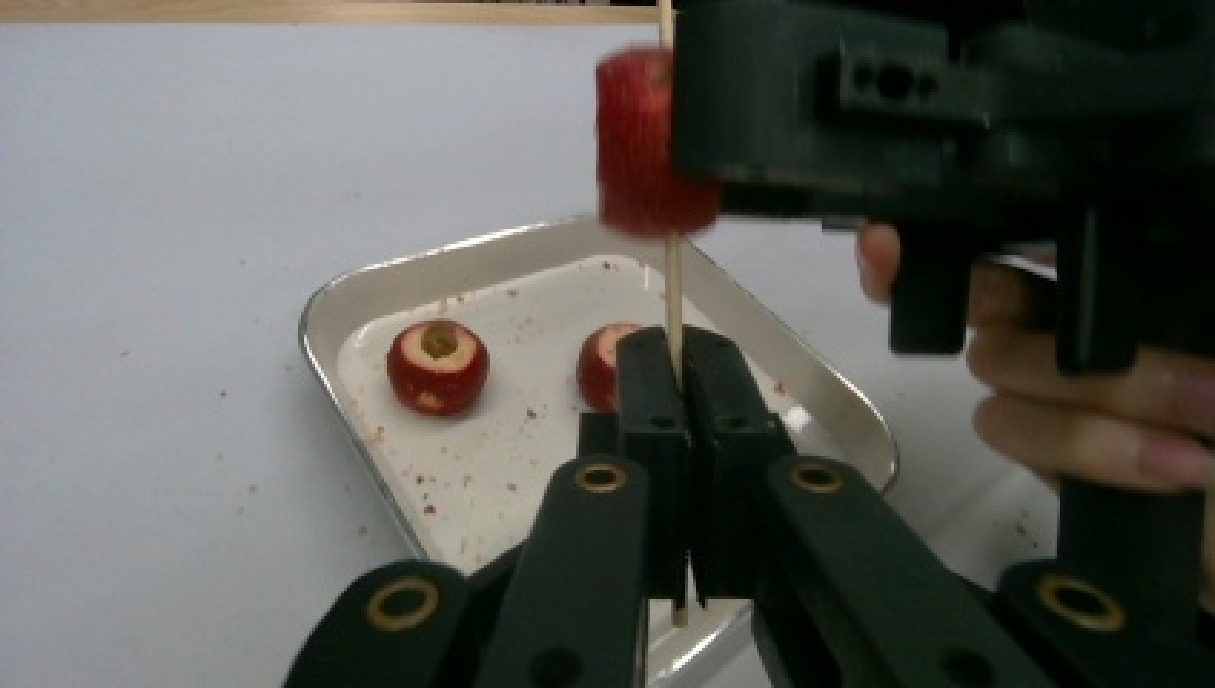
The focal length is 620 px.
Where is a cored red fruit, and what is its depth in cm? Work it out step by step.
Location: (654, 202)
Edge pixels: (650, 46), (662, 232)
Size in the image = sqrt((662 - 650)**2 + (232 - 46)**2) = 186 px
True size ~ 2.7 cm
Distance from the camera = focal length * true size / size in the image = 620 * 2.7 / 186 = 9.0 cm
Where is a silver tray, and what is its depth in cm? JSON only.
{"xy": [534, 282], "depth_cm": 23.9}
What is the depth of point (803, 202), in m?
0.128
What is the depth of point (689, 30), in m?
0.083
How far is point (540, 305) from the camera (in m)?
0.230
